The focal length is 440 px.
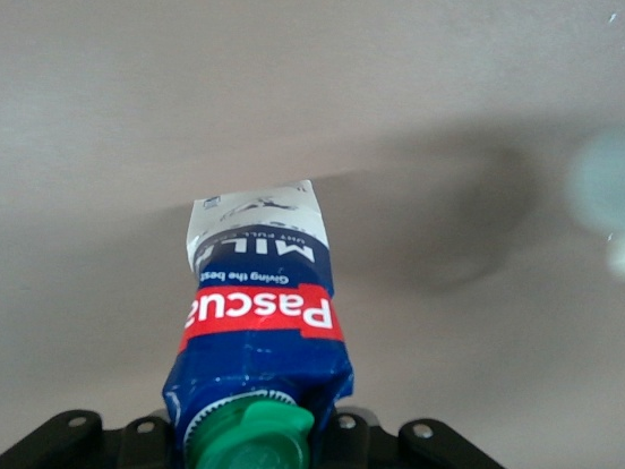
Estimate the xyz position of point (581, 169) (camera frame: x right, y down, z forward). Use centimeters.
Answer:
(23.7, -5.7, 38.7)

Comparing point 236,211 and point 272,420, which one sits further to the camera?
point 236,211

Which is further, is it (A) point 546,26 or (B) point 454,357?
(B) point 454,357

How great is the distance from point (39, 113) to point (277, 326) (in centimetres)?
31.4

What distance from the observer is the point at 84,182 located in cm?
34.7

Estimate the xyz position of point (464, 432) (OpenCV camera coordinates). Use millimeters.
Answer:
(153, 199, 438)

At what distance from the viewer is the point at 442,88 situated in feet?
1.178

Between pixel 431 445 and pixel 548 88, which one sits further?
pixel 548 88

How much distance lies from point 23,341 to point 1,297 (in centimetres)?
4.3

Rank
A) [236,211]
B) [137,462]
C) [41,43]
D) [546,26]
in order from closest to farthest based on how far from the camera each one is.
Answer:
[137,462]
[236,211]
[41,43]
[546,26]

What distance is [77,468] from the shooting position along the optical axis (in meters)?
0.098

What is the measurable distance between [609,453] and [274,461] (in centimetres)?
51.7

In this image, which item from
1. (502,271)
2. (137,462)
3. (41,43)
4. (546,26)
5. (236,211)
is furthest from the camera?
(502,271)

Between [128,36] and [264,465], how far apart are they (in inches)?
12.92

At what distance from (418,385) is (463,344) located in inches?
2.30

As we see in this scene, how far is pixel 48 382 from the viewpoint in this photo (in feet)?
1.254

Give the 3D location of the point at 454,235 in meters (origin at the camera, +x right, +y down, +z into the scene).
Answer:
(0.125, 0.001, 0.389)

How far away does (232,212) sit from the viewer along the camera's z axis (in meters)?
0.211

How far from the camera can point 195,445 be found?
0.104m

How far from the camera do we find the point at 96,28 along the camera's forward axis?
32.3 cm

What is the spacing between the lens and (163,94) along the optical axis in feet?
1.111

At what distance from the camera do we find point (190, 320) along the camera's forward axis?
0.131 metres

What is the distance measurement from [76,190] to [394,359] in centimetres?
31.3
